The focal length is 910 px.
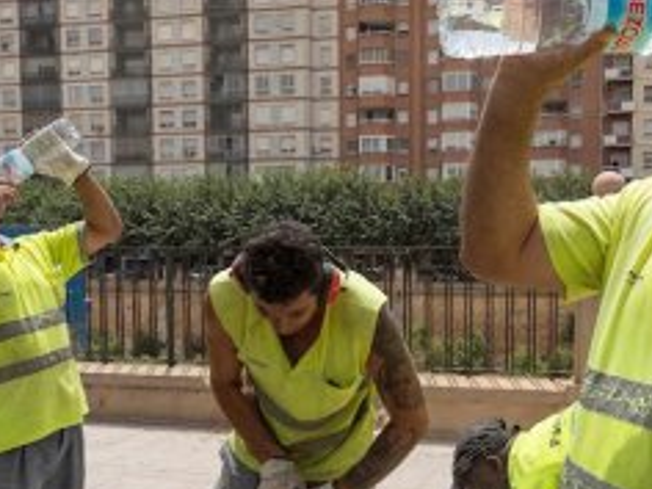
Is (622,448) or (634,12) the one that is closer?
(622,448)

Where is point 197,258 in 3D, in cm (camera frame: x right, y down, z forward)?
(-123, 16, 926)

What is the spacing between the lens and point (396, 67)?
2674 inches

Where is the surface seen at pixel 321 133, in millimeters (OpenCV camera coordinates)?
(-52, -8632, 74027)

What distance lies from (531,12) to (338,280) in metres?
1.10

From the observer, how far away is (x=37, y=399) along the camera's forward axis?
3.62m

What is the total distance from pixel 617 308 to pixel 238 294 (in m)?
1.70

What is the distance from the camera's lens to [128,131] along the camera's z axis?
3142 inches

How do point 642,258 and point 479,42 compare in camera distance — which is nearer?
point 642,258

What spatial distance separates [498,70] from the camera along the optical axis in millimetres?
1627

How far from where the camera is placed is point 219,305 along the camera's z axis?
3018mm

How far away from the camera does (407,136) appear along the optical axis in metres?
66.8

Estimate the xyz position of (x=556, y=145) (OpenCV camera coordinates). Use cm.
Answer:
(1578, -678, 6113)

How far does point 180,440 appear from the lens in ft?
25.7

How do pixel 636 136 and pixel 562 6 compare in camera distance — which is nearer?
pixel 562 6

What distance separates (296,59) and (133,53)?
1433 centimetres

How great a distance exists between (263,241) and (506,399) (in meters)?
4.95

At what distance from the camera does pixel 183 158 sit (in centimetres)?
7734

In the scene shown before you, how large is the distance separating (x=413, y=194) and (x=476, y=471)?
1359 inches

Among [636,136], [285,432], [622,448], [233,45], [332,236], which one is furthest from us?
[233,45]

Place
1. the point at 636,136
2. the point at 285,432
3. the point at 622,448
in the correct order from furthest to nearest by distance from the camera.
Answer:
the point at 636,136 → the point at 285,432 → the point at 622,448

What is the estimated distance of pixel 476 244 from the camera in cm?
176

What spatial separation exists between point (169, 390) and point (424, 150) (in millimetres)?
58705
